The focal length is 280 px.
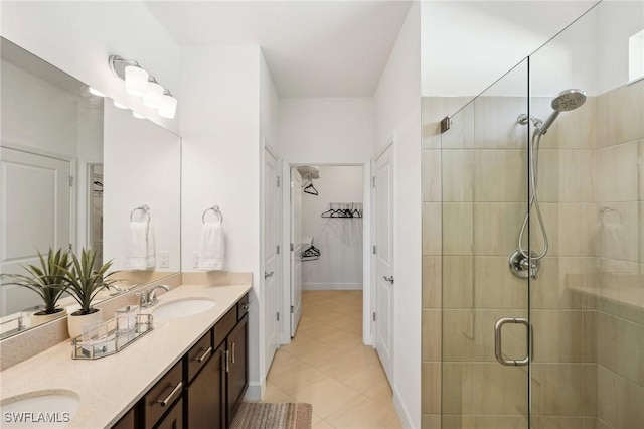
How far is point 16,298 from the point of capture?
1056mm

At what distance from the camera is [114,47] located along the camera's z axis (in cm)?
159

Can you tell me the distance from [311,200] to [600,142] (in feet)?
15.1

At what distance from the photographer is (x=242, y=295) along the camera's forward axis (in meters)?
1.93

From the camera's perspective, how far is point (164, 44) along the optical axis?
2025 mm

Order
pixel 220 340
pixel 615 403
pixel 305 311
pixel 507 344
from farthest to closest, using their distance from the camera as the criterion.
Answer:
pixel 305 311 → pixel 220 340 → pixel 507 344 → pixel 615 403

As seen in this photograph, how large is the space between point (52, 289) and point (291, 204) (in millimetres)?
2163

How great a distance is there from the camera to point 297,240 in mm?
3480

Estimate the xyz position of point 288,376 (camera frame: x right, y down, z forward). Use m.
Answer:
(-0.29, 1.41, 2.46)

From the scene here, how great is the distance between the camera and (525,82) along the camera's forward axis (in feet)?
4.17

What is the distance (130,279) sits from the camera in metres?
1.71

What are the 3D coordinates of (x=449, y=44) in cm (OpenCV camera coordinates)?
(74, -99, 164)

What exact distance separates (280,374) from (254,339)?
566 mm

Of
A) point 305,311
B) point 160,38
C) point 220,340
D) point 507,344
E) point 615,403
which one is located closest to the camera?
point 615,403

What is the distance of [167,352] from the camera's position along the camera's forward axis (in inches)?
44.3

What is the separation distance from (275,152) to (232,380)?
75.7 inches

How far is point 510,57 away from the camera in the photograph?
66.2 inches

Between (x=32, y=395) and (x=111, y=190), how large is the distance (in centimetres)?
101

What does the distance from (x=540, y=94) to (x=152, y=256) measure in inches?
91.9

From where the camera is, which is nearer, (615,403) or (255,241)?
(615,403)

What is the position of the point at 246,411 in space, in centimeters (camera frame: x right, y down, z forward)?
(-54, 141, 202)

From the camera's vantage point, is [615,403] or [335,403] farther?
[335,403]

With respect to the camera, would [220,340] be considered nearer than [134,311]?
No
